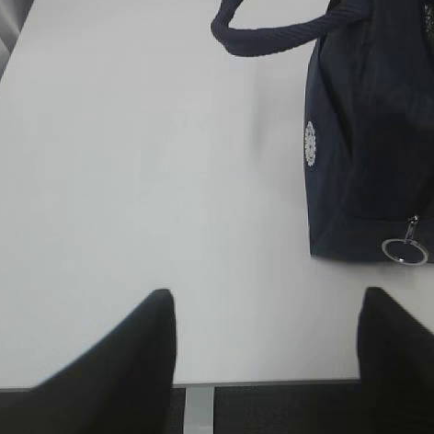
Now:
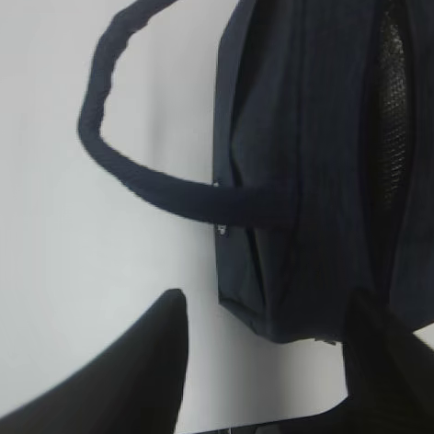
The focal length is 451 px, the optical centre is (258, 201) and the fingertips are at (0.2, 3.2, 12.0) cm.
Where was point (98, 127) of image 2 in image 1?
[228, 22]
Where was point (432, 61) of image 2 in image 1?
out of view
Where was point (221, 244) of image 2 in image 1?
[310, 183]
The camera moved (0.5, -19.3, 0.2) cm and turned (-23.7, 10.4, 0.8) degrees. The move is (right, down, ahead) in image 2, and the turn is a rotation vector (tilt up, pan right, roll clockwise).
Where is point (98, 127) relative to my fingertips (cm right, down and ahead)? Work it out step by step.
In image 1: (228, 22)
Lens distortion: small
With the camera's turn undone = (228, 22) rotated by (23.7, -10.4, -0.8) degrees = (113, -268)
Parallax in y = -268 − 127 = -395 px
Pixels from centre = -268 − 201 = -469 px
Depth = (focal length × move down − pixels from centre × move ahead) / parallax = (451 × (-19.3) − (-469) × 0.2) / (-395) = (-8704.3 − (-93.8)) / (-395) = -8610.5 / (-395) = 21.8 cm
Right of the camera = (x − centre x) × depth / focal length = (98 − 258) × 21.8 / 451 = -7.7 cm
Down from the camera = (y − centre y) × depth / focal length = (127 − 201) × 21.8 / 451 = -3.6 cm
Offset = (right, down, depth) − fingertips = (-7.7, -3.6, 21.8) − (0.2, 3.2, 12.0) = (-7.9, -6.8, 9.8) cm
Would closing now pinch that exact spot? no
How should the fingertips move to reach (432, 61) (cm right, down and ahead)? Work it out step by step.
In image 1: out of view, so can't triangulate
Depth ≈ 18.7 cm
Right of the camera ≈ 7.1 cm
Down from the camera ≈ -5.7 cm
Offset = (right, down, depth) − fingertips = (7.1, -5.7, 18.7) − (0.2, 3.2, 12.0) = (6.9, -8.9, 6.7) cm
Would closing now pinch that exact spot? no
